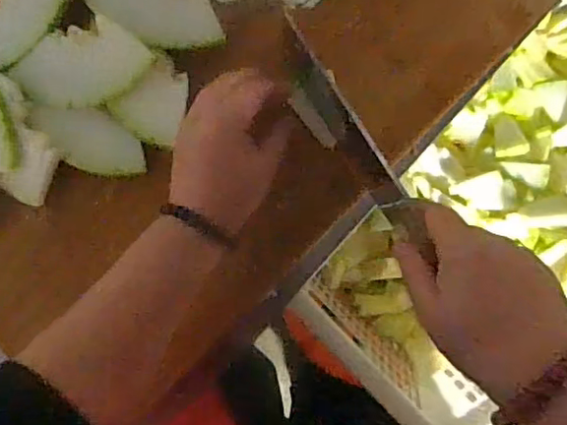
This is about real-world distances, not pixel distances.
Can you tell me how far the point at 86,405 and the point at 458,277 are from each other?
24.4 cm

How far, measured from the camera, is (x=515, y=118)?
0.754 meters

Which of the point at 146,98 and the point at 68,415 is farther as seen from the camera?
the point at 146,98

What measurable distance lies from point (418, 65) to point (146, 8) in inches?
9.16

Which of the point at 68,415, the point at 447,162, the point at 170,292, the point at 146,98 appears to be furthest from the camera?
the point at 447,162

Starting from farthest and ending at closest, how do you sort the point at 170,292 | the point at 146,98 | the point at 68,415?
the point at 146,98 → the point at 170,292 → the point at 68,415

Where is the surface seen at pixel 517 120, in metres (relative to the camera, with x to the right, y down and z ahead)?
(0.292, -0.120, 0.756)

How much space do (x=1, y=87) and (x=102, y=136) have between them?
0.098m

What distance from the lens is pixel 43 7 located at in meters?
0.461

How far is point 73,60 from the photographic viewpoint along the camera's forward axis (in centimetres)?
45.4

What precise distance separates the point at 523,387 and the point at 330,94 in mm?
251

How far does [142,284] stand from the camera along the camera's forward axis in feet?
1.278

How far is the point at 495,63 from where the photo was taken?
1.567ft

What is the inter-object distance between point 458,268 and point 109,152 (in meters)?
0.292

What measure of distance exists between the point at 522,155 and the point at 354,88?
36.9cm

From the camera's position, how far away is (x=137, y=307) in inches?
15.23

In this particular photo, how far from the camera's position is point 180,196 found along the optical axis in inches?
16.26

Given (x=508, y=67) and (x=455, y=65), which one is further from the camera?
(x=508, y=67)

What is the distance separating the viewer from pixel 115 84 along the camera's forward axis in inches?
17.95

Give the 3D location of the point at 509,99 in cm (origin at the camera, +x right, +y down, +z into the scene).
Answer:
(28.5, -14.8, 76.0)

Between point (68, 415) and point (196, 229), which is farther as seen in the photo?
point (196, 229)

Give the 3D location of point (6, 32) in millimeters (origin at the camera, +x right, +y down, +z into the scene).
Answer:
(-246, -160, 464)

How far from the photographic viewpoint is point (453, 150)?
729mm
